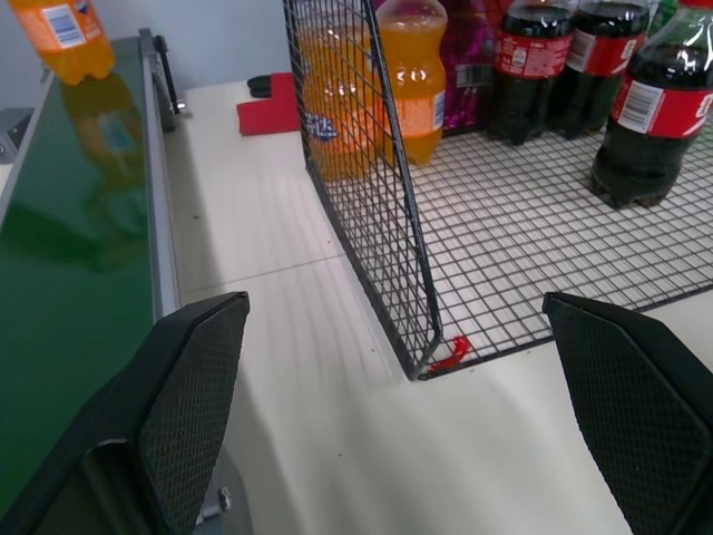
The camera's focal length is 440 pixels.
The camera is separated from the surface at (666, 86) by 0.29 meters.
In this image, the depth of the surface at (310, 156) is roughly 0.41 meters.
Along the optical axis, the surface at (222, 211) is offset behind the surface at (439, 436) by 0.16 meters.
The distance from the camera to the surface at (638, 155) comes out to 0.33 meters.
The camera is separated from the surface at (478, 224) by 0.35 meters.
